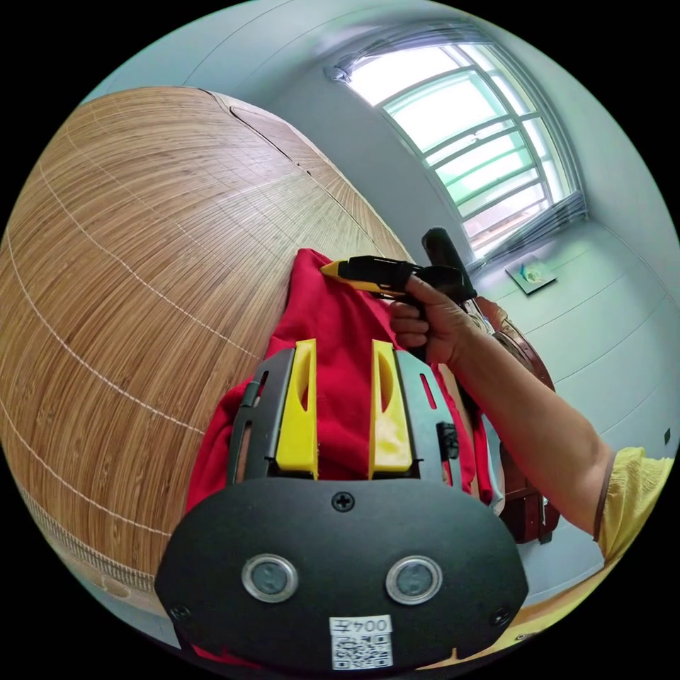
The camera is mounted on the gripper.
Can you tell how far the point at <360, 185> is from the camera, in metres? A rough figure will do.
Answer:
Looking through the camera, the point at <360, 185> is about 1.73 metres away.
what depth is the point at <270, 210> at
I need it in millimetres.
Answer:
Looking through the camera, the point at <270, 210> is about 271 millimetres away.
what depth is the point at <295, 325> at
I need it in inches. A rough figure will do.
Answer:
The point at <295, 325> appears at a camera distance of 7 inches.
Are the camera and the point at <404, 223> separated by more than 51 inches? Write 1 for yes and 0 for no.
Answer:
1
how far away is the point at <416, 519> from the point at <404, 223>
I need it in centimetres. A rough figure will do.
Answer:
The straight-line distance between the point at <404, 223> and the point at <416, 519> is 256 centimetres.
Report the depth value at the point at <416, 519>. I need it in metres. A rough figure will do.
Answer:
From where the picture was taken, the point at <416, 519> is about 0.04 metres away.
